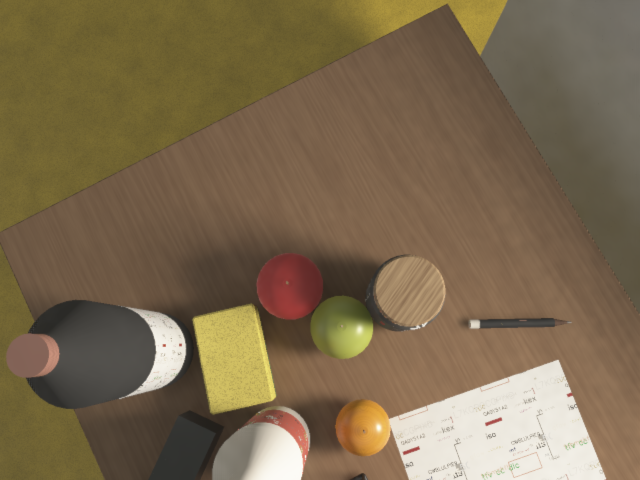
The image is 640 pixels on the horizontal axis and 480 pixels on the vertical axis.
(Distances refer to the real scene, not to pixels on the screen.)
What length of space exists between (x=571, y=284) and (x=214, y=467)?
462 millimetres

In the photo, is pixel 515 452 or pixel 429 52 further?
pixel 429 52

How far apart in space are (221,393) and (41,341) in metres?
0.29

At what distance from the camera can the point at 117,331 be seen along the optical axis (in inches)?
19.70

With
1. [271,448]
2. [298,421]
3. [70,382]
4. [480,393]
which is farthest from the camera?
[480,393]

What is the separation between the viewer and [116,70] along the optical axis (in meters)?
1.46

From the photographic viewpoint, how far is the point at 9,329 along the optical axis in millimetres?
1365

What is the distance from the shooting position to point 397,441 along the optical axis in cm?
70.9

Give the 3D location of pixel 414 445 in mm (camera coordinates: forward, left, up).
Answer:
(708, -108, -235)

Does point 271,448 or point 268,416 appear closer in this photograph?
point 271,448

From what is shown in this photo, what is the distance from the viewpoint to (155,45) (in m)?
1.47

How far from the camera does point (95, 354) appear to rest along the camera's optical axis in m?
0.47

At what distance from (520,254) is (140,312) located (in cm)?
44.1

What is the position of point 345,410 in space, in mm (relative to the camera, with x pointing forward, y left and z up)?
(677, -28, -187)

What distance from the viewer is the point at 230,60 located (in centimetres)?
145.5

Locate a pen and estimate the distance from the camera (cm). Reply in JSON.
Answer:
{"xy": [515, 323], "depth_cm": 71.7}

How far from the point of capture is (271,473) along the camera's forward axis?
489 mm

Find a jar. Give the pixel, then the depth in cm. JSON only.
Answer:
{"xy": [405, 293], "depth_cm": 61.4}

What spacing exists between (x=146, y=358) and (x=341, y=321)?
0.702 ft
